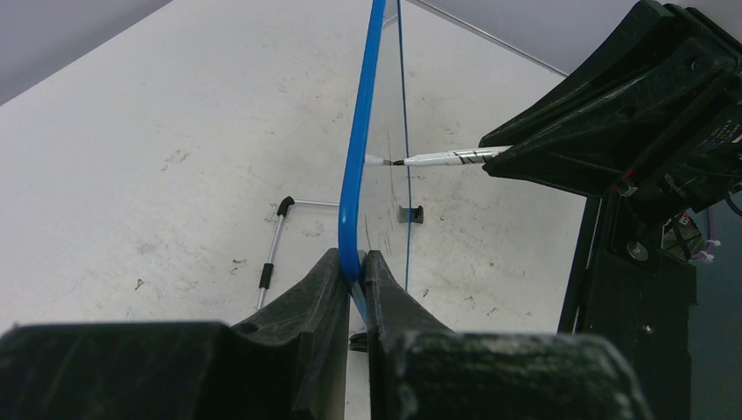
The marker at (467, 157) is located 0.126 m from the end effector's fingertips.
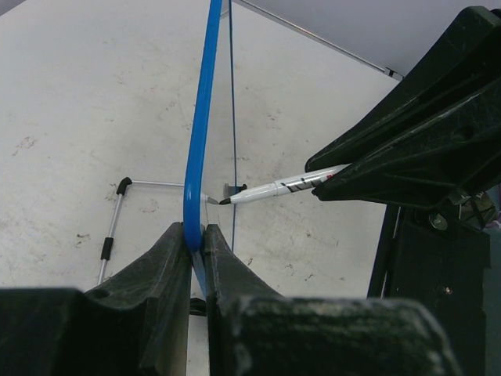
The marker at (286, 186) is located 0.080 m from the end effector's fingertips.
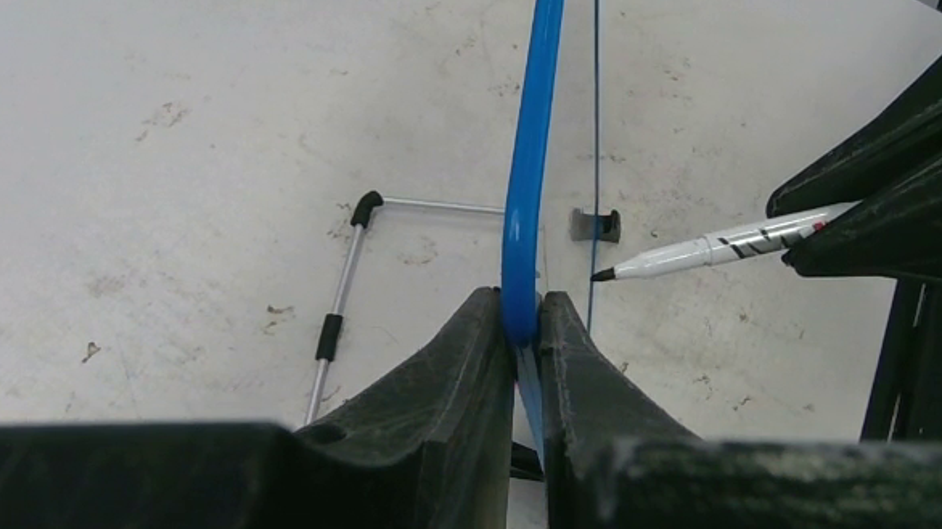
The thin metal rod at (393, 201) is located 0.319 m from the end effector's fingertips.
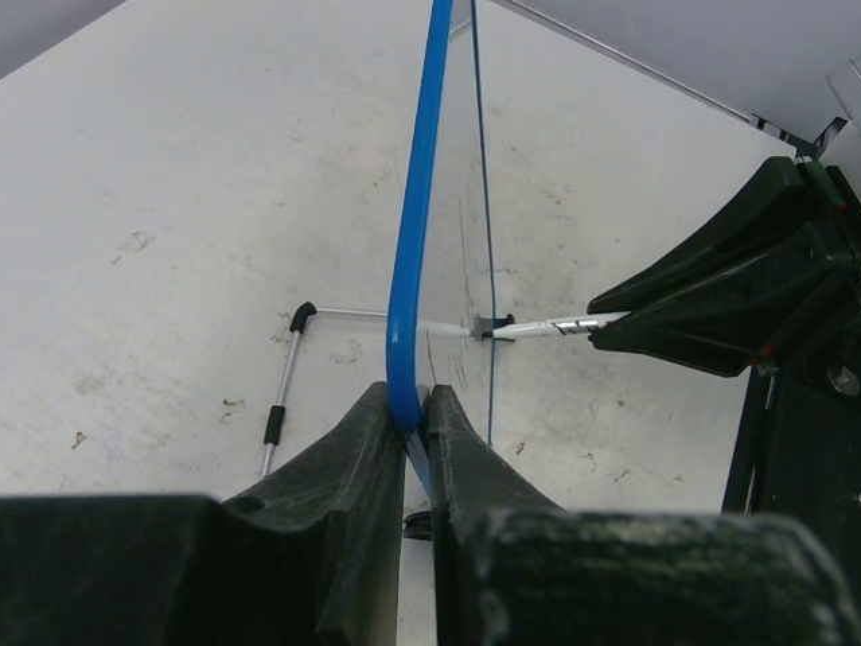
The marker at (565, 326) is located 0.188 m from the end effector's fingertips.
